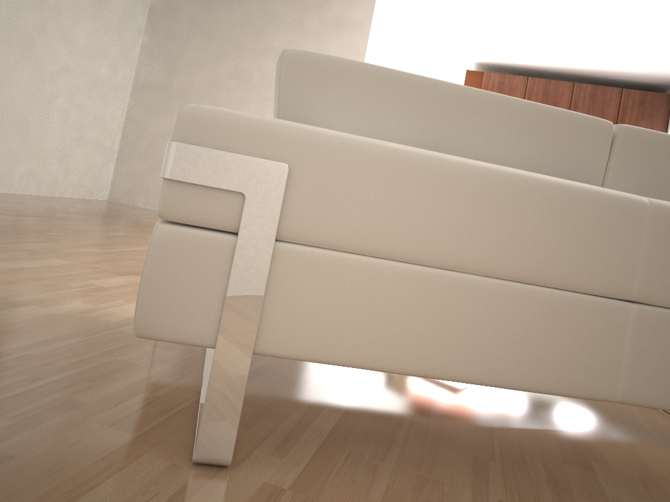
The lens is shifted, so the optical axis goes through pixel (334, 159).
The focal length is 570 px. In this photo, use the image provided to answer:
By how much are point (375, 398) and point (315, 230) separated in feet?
2.15

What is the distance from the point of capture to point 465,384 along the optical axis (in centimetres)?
168

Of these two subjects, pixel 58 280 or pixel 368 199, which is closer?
pixel 368 199

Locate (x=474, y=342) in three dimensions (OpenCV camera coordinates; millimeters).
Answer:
(246, 322, 1009)

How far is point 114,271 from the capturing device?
7.75 feet

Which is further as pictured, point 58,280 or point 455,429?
point 58,280

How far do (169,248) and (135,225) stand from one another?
3508 millimetres

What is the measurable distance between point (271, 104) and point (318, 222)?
4.90 meters

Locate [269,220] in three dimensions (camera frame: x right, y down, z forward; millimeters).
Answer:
(-107, 101, 945)

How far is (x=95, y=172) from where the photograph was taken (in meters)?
5.87

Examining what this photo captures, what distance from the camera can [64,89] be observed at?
526cm

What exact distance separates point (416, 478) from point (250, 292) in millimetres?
459

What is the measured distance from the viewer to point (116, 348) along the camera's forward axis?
1.41 metres

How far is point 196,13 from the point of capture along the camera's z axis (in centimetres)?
611

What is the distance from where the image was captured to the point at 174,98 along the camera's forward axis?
6.06 meters

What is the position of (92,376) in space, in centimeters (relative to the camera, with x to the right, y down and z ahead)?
(-51, 46, 121)

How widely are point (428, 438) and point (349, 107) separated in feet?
2.36

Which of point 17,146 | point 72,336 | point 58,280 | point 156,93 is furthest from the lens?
point 156,93

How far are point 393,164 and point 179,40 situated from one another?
18.3 feet

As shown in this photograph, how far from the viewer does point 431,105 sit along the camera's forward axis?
1.16 meters

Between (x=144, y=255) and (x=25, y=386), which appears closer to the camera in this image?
(x=25, y=386)

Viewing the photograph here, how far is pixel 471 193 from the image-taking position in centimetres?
102

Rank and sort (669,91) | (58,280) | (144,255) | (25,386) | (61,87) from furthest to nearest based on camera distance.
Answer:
1. (669,91)
2. (61,87)
3. (144,255)
4. (58,280)
5. (25,386)
